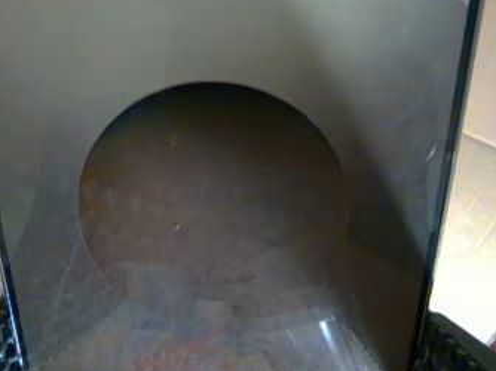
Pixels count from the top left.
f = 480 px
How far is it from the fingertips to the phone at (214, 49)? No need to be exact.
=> About 6 cm.
